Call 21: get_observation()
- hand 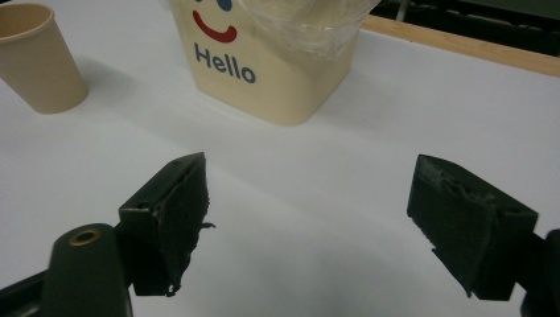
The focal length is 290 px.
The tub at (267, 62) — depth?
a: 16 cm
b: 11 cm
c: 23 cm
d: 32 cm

c

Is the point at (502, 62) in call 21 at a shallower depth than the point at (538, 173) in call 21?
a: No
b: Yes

a

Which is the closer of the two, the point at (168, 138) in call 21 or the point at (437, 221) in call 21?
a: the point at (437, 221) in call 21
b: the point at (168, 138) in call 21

a

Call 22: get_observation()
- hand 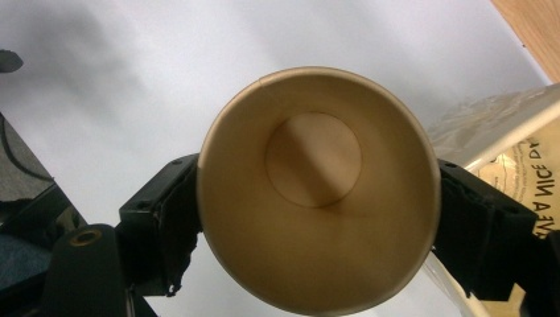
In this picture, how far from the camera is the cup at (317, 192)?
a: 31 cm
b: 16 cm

b

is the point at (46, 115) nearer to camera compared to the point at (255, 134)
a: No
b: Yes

a

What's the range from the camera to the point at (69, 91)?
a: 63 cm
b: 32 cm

b

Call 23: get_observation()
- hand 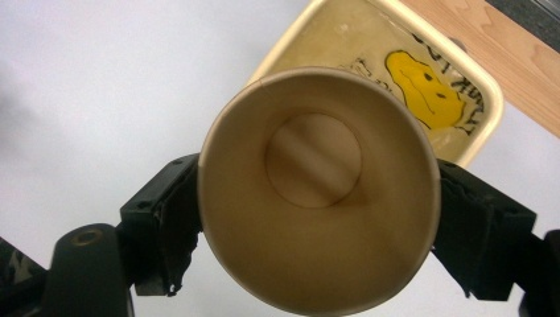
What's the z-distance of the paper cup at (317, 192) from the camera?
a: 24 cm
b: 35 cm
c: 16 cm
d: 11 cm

c

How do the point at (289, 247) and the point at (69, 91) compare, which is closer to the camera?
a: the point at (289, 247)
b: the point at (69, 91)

a

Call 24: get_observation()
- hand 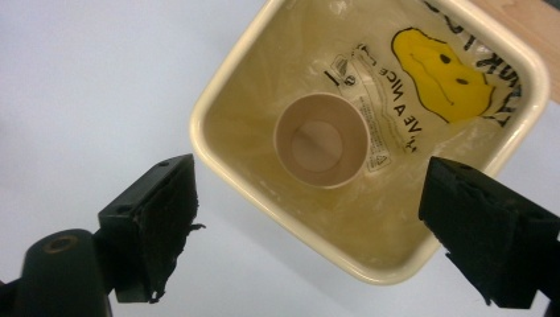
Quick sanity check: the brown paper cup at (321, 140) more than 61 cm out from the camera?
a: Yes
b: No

b

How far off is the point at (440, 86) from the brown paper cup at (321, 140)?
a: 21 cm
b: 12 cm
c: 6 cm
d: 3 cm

b

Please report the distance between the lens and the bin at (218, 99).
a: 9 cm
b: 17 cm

b

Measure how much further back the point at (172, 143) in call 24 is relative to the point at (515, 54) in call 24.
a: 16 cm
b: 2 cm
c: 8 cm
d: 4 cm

a

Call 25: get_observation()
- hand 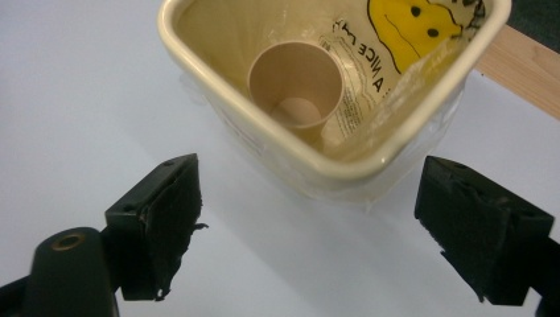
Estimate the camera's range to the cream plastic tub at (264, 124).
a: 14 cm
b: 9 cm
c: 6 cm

a

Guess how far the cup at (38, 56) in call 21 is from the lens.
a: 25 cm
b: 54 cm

a

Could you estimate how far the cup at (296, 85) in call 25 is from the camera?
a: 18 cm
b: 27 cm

b

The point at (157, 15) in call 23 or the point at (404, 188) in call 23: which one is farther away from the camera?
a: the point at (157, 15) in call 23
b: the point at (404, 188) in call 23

a

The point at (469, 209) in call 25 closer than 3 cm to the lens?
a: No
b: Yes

a

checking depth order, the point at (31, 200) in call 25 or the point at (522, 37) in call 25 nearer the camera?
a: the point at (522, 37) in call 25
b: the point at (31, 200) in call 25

b

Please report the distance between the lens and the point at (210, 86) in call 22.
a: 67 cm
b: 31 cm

b

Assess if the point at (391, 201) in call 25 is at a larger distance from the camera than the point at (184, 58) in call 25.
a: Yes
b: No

a

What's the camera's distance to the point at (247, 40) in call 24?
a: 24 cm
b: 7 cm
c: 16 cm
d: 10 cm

c

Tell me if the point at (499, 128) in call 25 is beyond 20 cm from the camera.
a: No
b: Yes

b

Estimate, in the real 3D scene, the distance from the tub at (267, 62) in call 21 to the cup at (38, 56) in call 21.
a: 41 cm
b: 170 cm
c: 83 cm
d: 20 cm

d

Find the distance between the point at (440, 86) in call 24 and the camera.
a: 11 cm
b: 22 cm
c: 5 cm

b

